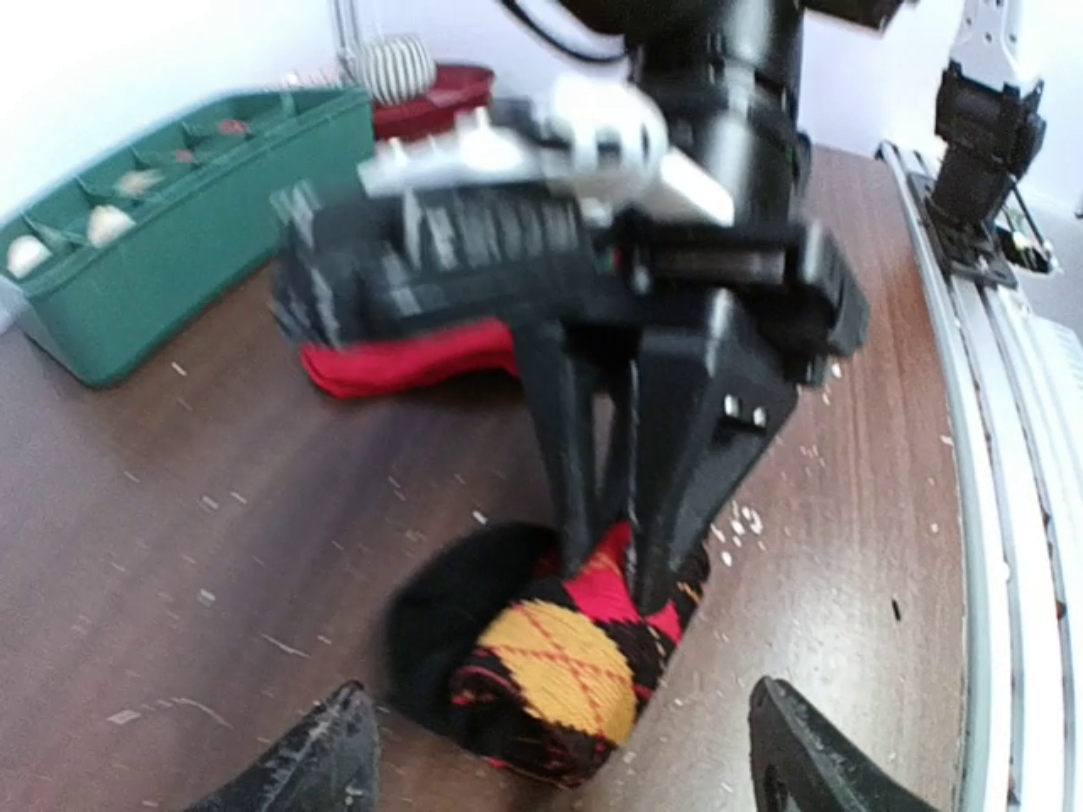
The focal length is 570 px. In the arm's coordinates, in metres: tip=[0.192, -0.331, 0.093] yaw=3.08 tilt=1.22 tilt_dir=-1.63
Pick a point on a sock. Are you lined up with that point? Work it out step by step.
Sock: at (532, 667)
Where the gripper would land, going straight down: (567, 749)
Offset right in the picture ≈ -0.008 m
Offset up in the picture ≈ 0.019 m
Picture right, in the arm's axes = (cos(yaw), sin(yaw)) = (cos(3.08), sin(3.08)) = (-0.998, 0.062)
Picture up, in the arm's axes = (-sin(yaw), cos(yaw)) = (-0.062, -0.998)
Move = offset right × picture right + offset up × picture up = -0.008 × (-0.998, 0.062) + 0.019 × (-0.062, -0.998) = (0.007, -0.019) m
Target = tip + move = (0.192, -0.331) + (0.007, -0.019) = (0.199, -0.350) m
Length of the move = √(0.007² + (-0.019)²) = 0.02025 m
Lined up (within 0.02 m)? 0.02025 ≥ 0.02, so no
